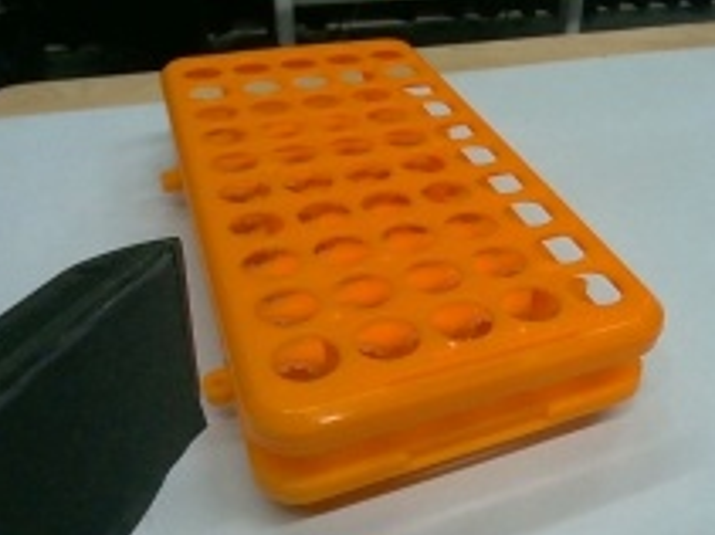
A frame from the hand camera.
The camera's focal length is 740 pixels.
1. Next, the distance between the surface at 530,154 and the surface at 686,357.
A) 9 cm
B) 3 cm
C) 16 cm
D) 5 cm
C
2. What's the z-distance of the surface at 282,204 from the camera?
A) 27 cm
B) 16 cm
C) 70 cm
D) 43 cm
A
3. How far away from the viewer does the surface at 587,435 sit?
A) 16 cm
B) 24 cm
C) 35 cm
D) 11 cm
B
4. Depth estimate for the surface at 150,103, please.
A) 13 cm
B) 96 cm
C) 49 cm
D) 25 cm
C
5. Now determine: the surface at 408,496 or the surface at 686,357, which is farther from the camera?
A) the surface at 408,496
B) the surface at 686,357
B
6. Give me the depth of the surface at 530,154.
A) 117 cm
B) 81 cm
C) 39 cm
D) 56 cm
C
